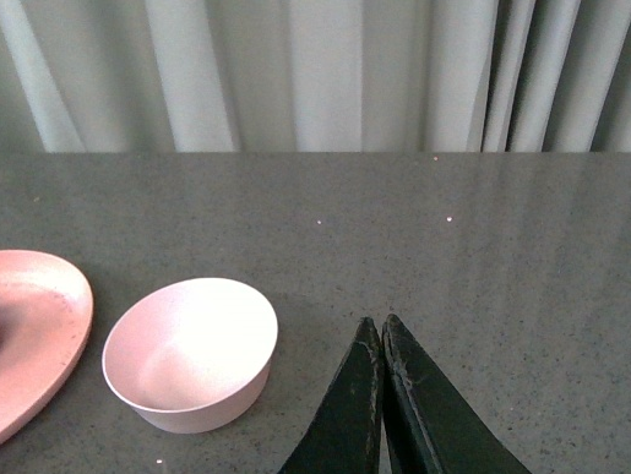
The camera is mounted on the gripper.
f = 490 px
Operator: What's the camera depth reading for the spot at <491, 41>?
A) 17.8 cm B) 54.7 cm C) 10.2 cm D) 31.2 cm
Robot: B
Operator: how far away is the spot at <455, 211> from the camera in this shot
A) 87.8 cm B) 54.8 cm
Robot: B
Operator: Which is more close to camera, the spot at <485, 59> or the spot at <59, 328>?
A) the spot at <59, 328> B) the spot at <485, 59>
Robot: A
